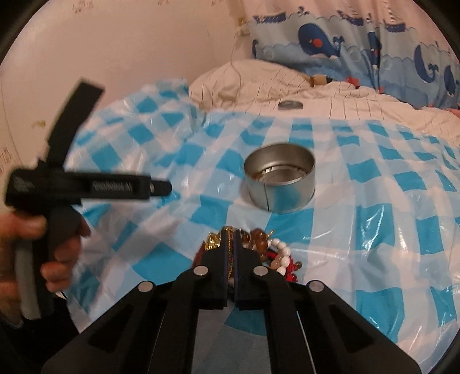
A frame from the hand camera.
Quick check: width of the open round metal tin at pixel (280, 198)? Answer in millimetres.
88 mm
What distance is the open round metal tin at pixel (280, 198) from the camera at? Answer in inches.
8.1 in
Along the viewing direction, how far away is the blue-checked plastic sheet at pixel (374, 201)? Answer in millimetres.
162 mm
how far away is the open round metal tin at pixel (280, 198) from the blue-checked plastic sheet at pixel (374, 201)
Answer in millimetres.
122 mm
